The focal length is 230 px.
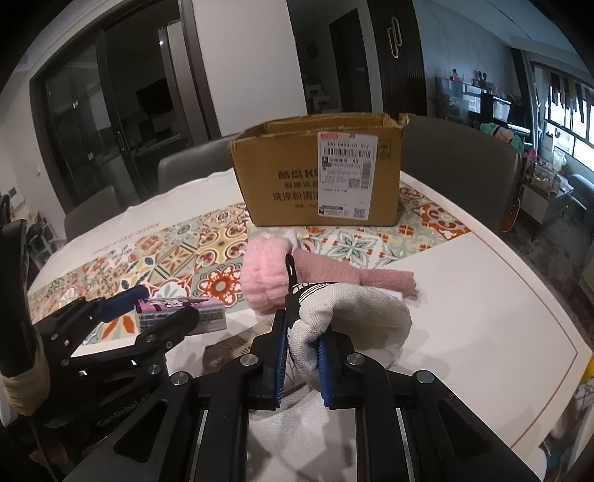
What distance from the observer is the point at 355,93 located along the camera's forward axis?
8.390ft

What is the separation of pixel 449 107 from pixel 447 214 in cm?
278.4

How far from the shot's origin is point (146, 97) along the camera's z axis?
7.434 feet

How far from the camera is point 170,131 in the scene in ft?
9.174

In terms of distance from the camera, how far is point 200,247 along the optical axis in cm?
36.4

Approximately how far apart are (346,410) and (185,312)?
14.6 cm

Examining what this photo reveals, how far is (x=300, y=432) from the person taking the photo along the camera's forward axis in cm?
14.4

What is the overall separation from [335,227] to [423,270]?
148 millimetres

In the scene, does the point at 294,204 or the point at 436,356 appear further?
the point at 294,204

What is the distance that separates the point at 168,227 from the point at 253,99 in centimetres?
118.0

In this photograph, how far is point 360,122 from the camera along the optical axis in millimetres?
345

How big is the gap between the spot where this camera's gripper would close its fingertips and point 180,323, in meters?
0.080

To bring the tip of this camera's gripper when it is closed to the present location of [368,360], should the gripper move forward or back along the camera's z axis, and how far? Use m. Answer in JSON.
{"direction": "back", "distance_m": 0.052}

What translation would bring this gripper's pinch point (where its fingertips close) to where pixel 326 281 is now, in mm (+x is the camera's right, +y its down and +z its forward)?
(21, -15, 57)

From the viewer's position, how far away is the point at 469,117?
6.979 ft

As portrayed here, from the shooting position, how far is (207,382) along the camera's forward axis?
0.218 ft

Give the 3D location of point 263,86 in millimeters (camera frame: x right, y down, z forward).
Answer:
(-232, -1073, 1147)

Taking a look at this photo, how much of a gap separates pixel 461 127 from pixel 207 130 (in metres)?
1.471

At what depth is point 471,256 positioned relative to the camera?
0.251m

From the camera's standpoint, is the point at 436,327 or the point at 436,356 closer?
the point at 436,356

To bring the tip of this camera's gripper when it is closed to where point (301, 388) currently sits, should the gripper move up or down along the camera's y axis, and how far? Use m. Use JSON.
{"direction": "down", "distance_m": 0.079}

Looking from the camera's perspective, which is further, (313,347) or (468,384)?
(468,384)

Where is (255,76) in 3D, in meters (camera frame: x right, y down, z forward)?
(-0.283, -1.122, 1.090)

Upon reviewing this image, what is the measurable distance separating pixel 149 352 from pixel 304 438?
134 millimetres

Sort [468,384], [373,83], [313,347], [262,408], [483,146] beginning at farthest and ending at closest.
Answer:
[373,83] > [483,146] > [468,384] > [313,347] > [262,408]

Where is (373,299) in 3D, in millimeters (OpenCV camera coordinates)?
(35, 21, 105)

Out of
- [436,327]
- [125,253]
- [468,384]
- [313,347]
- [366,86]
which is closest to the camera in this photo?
[313,347]
